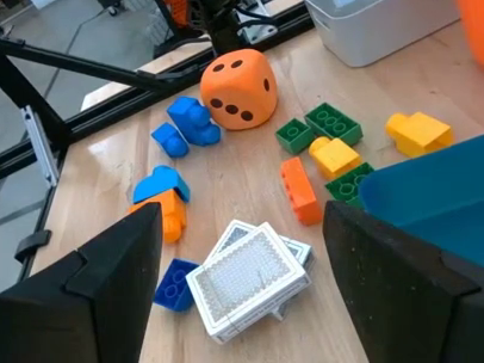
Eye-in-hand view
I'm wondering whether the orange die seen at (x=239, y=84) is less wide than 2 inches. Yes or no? no
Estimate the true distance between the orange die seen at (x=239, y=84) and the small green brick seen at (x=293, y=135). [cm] 9.8 centimeters
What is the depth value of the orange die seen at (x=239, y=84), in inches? 19.0 inches
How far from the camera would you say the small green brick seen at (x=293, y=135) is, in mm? 440 millimeters
